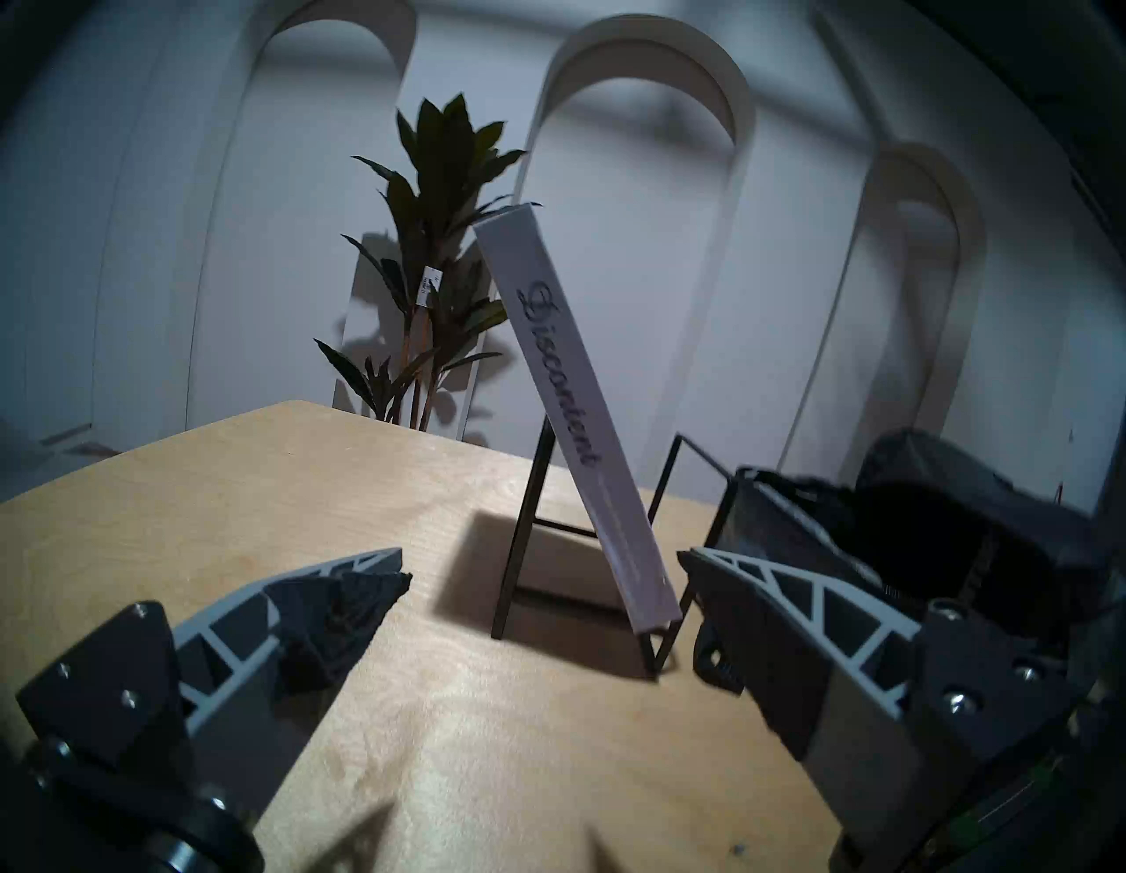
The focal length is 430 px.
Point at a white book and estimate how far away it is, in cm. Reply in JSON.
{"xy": [510, 240], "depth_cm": 19.7}
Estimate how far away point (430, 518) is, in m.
0.393
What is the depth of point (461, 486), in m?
0.480
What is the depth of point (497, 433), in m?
1.831
